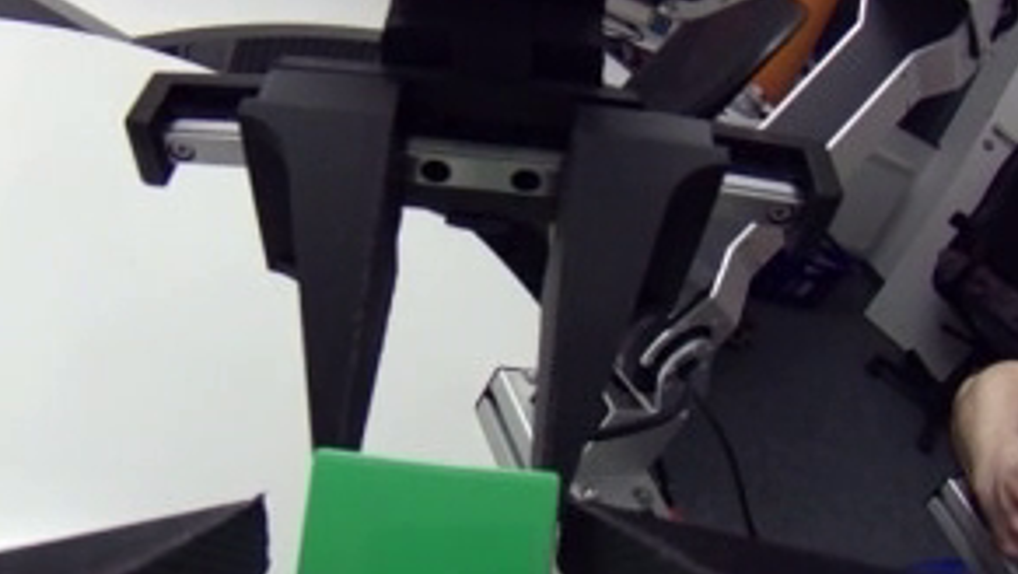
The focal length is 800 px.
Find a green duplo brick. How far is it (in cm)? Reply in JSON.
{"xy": [425, 530], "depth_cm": 9.6}
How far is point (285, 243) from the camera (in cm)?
17.5
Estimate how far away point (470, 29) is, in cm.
15.7
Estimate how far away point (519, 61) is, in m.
0.156
